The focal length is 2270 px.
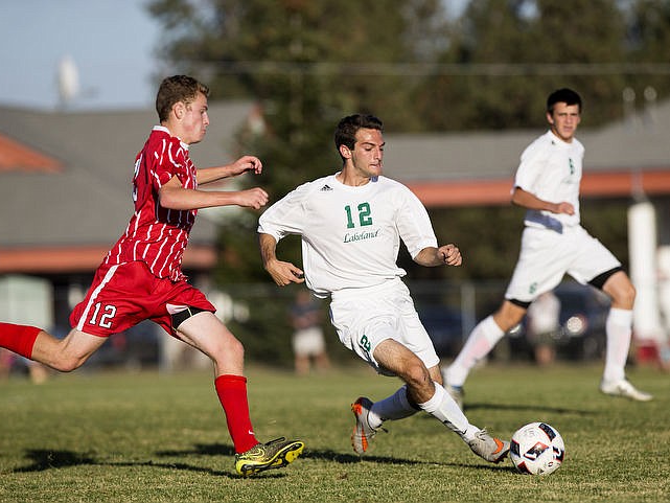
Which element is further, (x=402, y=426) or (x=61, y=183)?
(x=61, y=183)

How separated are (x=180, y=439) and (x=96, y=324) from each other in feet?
19.2

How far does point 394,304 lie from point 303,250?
3.17 feet

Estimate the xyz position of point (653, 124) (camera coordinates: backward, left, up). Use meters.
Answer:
(-61.22, -8.59, 3.41)

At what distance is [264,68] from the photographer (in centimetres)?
6325

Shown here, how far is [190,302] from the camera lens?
14570 millimetres

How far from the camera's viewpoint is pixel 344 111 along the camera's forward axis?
208ft

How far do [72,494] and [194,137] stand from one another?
2.46 metres

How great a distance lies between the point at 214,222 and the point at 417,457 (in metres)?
48.4

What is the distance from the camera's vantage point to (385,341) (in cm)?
1419

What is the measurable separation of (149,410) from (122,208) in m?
41.4

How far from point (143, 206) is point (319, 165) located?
4436cm

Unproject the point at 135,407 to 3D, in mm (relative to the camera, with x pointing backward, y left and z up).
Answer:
(-28156, 2475, -1931)

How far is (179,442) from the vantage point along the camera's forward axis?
1958 cm

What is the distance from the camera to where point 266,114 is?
60.8 meters

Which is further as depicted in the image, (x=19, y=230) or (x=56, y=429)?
(x=19, y=230)

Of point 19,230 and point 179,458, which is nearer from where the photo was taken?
point 179,458

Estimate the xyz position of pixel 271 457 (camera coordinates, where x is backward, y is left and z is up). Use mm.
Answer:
(-13726, 385, -1245)

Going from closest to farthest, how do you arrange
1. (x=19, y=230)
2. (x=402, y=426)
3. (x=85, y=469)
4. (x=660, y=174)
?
(x=85, y=469), (x=402, y=426), (x=660, y=174), (x=19, y=230)

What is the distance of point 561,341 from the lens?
5128 centimetres

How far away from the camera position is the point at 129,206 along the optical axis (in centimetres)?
6881

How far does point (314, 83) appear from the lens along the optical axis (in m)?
59.6

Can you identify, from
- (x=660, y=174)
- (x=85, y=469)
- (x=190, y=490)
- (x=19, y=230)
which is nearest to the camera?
(x=190, y=490)
